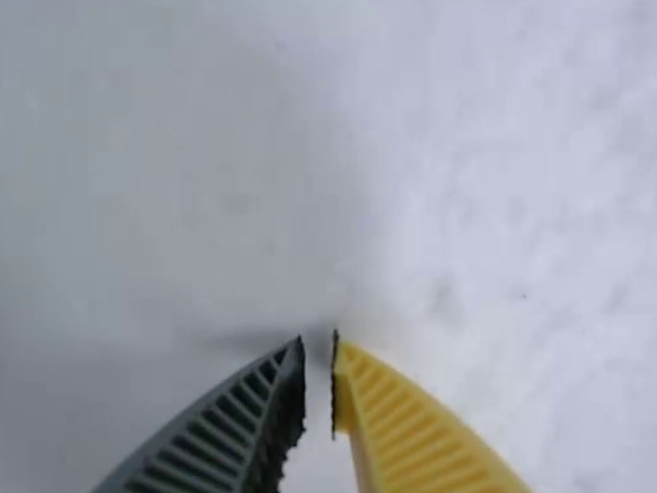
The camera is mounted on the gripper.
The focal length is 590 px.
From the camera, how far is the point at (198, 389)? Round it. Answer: Looks like 0.13 metres.
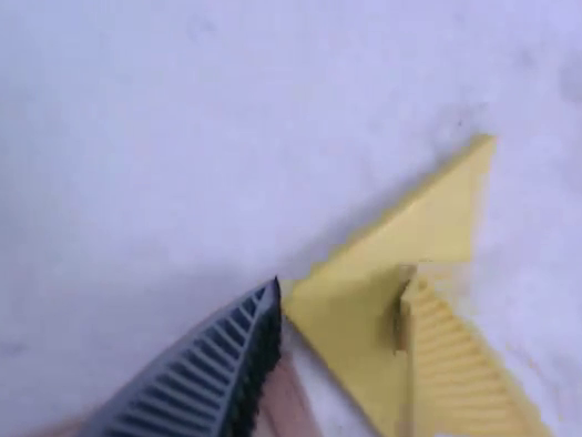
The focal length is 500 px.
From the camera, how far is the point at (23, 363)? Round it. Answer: Looks like 0.14 metres.
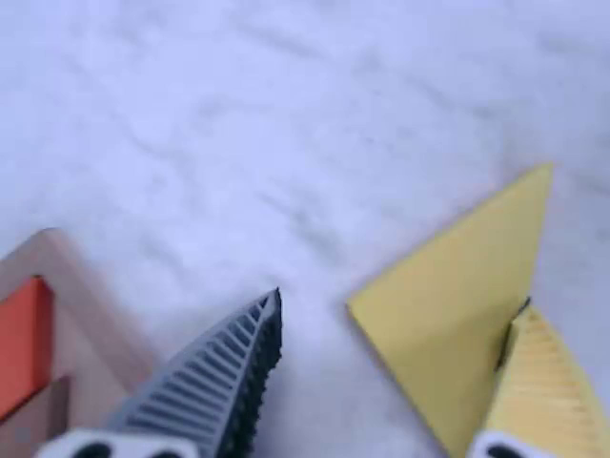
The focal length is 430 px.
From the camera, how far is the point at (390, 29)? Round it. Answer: Looks like 0.13 metres.
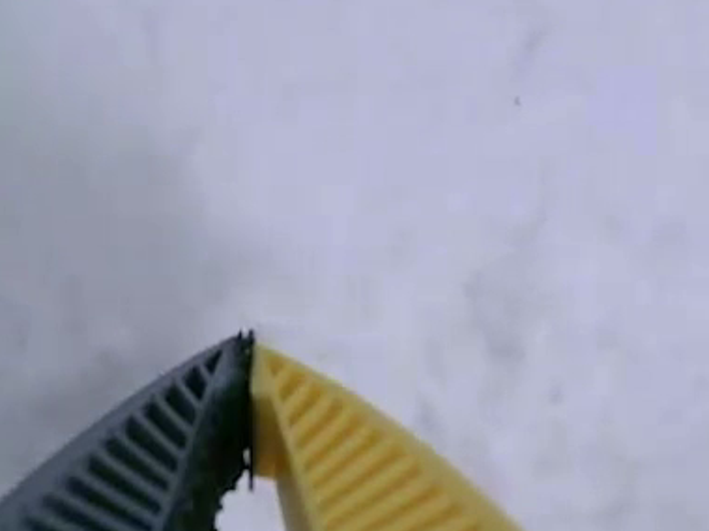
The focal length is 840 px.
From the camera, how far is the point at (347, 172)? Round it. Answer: Looks like 0.14 metres.
